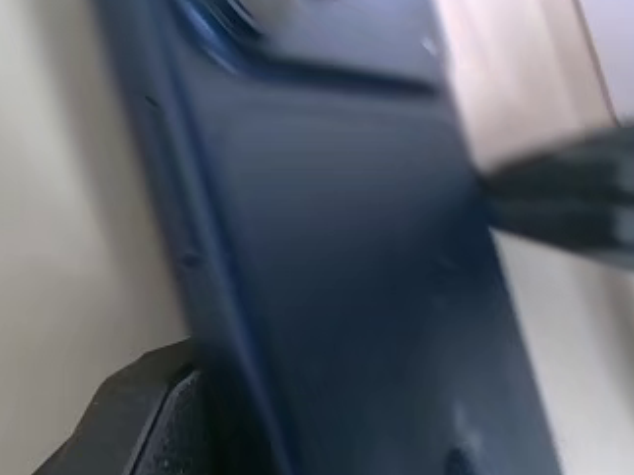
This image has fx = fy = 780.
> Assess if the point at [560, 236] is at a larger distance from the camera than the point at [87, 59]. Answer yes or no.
yes
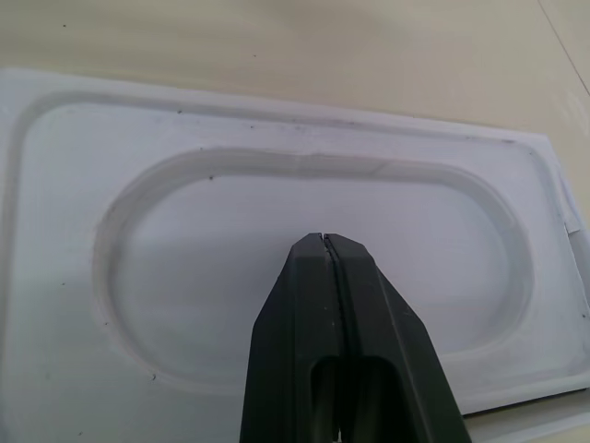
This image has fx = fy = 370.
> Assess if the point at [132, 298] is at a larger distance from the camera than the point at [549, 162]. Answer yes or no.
no
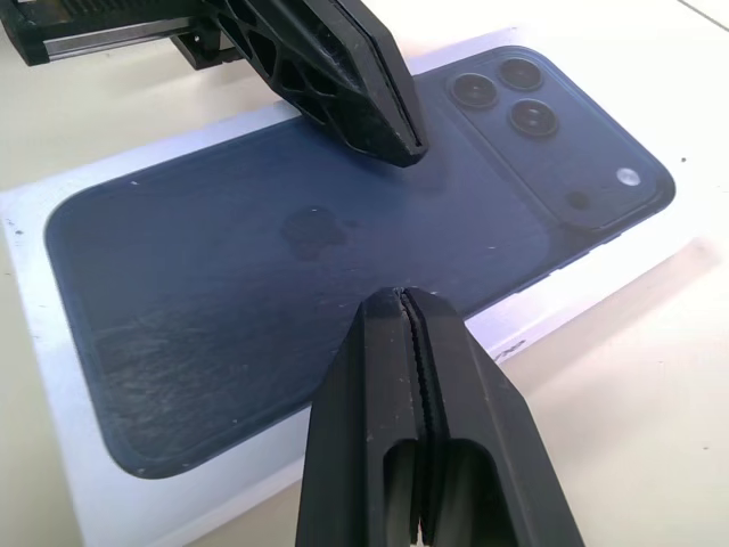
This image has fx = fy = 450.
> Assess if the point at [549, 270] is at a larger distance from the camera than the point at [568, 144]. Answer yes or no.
no
